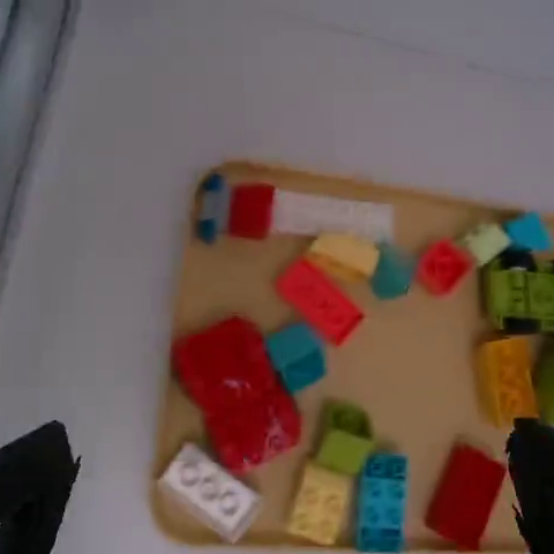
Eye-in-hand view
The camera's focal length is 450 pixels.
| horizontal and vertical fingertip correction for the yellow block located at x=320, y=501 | 2 cm to the right / 19 cm down |
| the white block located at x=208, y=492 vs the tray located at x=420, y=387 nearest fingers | the white block |
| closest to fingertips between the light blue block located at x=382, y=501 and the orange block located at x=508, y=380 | the light blue block |
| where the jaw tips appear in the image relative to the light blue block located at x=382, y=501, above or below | above |
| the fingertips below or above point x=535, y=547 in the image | above |
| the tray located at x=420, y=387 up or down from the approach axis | down |
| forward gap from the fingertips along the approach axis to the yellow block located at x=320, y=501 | 13 cm |
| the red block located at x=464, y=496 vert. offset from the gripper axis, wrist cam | 20 cm down |
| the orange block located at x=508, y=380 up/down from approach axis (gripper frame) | 14 cm down |
